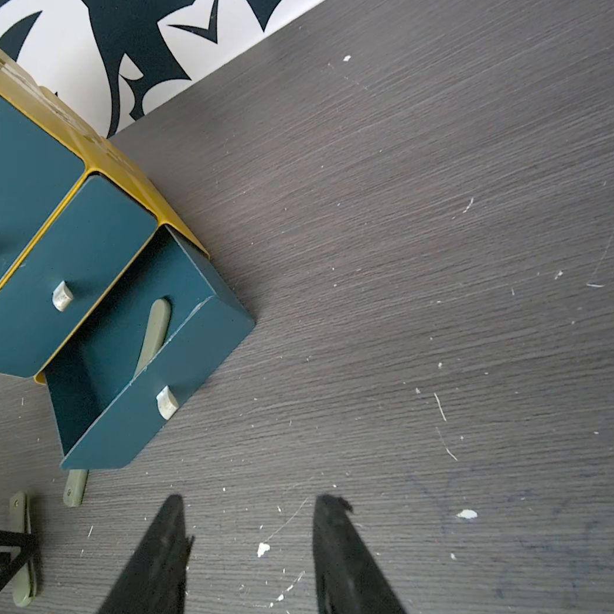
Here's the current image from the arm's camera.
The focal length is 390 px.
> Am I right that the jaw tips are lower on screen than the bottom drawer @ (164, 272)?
Yes.
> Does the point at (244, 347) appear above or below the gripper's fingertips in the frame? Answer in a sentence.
In the frame, the point at (244, 347) is above the gripper's fingertips.
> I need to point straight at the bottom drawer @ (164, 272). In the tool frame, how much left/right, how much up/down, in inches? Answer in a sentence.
It's 4.3 inches to the left and 3.6 inches down in the gripper's frame.
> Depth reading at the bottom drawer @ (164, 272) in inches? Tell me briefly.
17.1 inches, roughly.
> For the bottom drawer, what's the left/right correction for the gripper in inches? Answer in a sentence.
I'd say 4.3 inches to the left.
